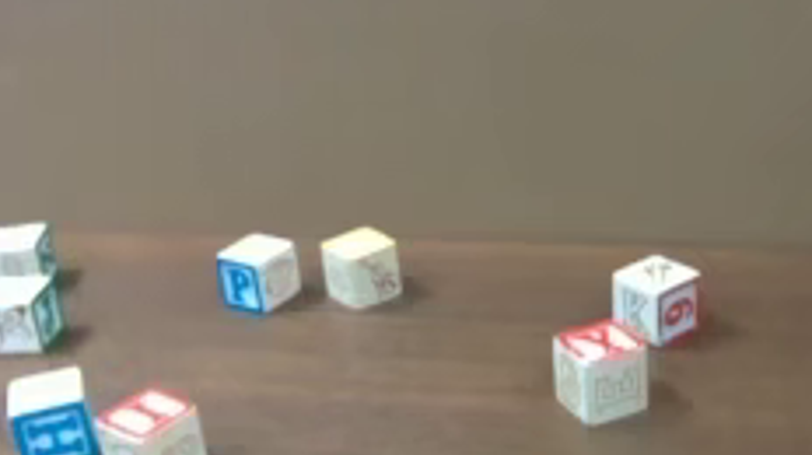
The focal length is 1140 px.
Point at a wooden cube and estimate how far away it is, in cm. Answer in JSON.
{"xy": [600, 351], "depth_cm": 47.0}
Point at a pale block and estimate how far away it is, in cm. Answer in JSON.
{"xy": [652, 285], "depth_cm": 52.7}
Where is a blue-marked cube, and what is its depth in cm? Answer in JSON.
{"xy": [47, 400], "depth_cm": 46.3}
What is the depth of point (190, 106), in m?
0.67
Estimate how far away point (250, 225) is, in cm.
69.4
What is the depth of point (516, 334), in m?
0.55
